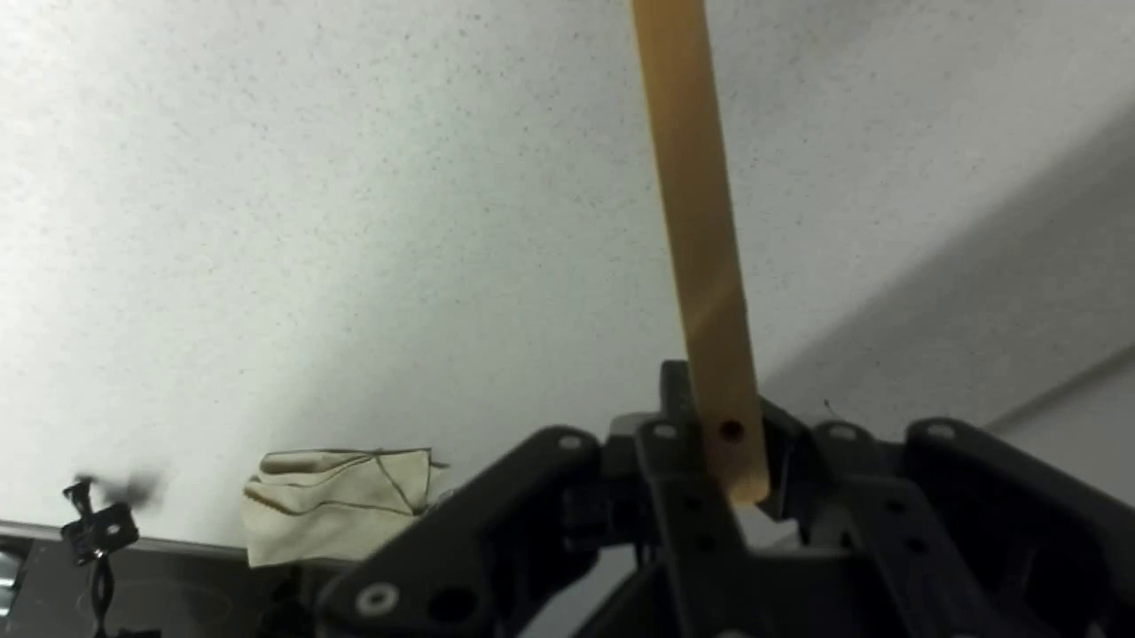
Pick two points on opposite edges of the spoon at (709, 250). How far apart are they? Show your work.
Real size: about 1.2 cm
Endpoints: (670, 256), (738, 246)
Apparent size = sqrt((738 - 670)^2 + (256 - 246)^2) = 69 px
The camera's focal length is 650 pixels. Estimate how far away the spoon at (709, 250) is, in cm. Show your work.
Depth = focal length * real size / apparent size = 650 * 1.2 / 69 = 11.3 cm
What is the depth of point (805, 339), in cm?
49.5
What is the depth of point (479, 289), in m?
0.422
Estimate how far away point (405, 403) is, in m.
0.503
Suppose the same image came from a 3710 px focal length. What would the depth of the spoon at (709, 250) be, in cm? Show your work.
Depth = focal length * real size / apparent size = 3710 * 1.2 / 69 = 64.5 cm
